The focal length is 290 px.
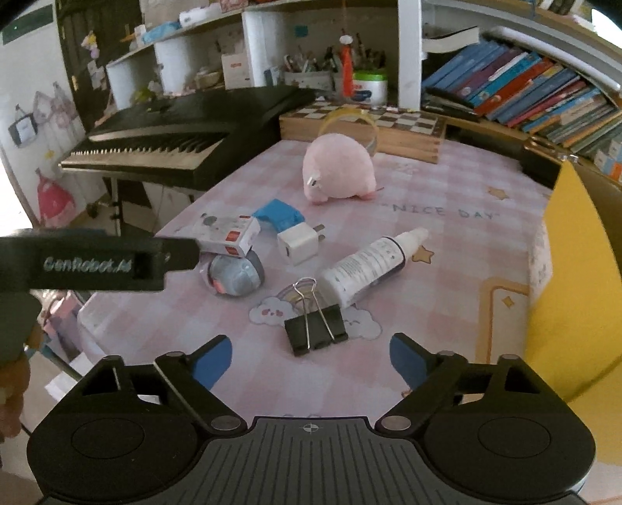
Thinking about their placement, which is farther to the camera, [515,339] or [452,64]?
[452,64]

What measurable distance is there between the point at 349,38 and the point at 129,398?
64.0 centimetres

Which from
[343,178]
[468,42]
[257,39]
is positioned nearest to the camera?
[343,178]

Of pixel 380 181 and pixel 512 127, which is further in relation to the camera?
pixel 512 127

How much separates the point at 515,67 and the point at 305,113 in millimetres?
453

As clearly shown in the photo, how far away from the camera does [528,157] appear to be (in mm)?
363

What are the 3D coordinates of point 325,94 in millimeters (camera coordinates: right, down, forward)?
(34, -445, 647)

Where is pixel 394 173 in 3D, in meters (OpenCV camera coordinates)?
(0.115, -0.133, 0.381)

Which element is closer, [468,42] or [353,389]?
[353,389]

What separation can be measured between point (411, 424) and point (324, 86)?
80.8cm

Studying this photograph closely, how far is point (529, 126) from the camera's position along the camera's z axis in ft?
1.43

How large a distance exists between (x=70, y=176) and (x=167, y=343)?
2.37 m

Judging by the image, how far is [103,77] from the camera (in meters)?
1.11

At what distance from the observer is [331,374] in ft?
0.62

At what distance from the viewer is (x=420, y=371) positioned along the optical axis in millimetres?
94

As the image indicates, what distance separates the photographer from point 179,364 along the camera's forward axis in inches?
3.15

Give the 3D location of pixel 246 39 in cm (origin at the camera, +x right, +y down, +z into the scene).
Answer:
(-16.9, -58.5, 55.6)

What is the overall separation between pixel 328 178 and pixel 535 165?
1.224 ft

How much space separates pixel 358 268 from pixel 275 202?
0.425 ft

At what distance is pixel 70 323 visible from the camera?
0.63m

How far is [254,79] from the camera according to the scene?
645 millimetres

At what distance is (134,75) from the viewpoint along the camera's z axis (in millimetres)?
894

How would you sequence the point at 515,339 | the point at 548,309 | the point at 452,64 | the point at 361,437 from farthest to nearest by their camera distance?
the point at 452,64 > the point at 515,339 > the point at 548,309 > the point at 361,437
